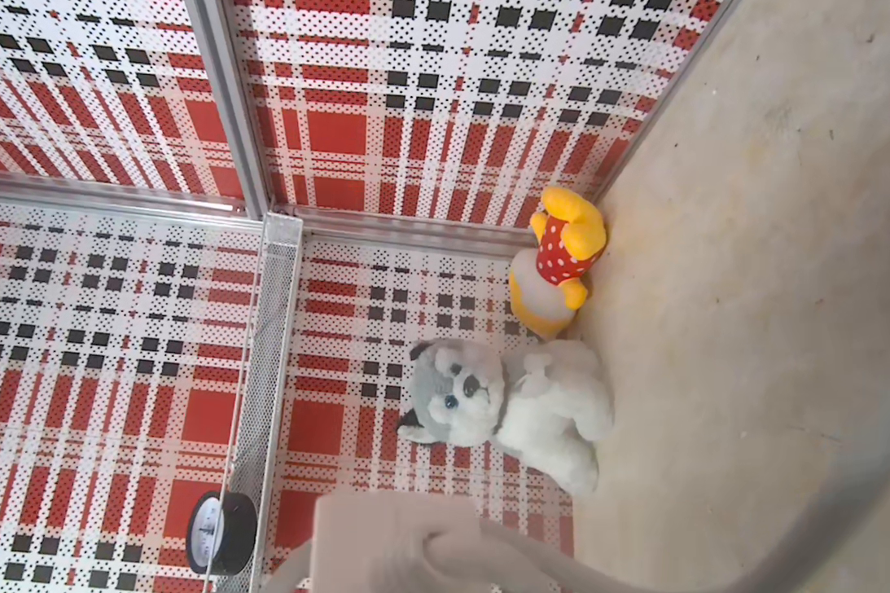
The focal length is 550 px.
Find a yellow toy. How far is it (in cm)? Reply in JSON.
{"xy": [549, 292], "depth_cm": 70.6}
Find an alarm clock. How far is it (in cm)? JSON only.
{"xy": [223, 525], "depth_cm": 60.2}
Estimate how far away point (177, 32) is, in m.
0.56
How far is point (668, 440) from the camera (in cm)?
48.5
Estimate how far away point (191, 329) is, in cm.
79.1
